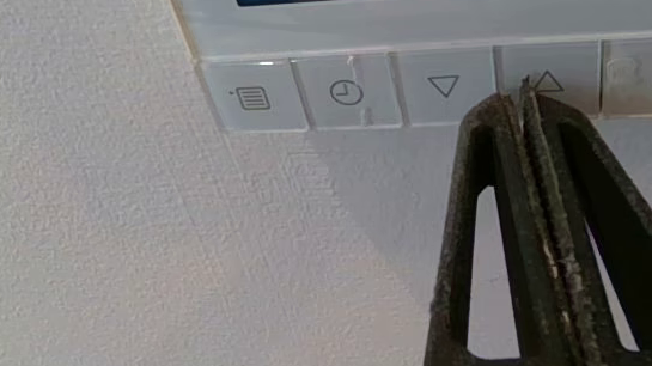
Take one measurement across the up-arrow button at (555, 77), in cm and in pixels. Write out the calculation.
Real size ≈ 1.5 cm
Edge pixels: (498, 77), (599, 77)
Size in pixels = 599 - 498 = 101 px
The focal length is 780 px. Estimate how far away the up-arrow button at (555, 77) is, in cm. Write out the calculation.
Depth = focal length * real size / size in pixels = 780 * 1.5 / 101 = 11.6 cm
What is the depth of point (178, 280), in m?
0.18
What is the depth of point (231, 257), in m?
0.17
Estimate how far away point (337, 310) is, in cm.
18.4
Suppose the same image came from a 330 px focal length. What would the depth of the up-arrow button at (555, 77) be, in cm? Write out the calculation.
Depth = focal length * real size / size in pixels = 330 * 1.5 / 101 = 4.9 cm
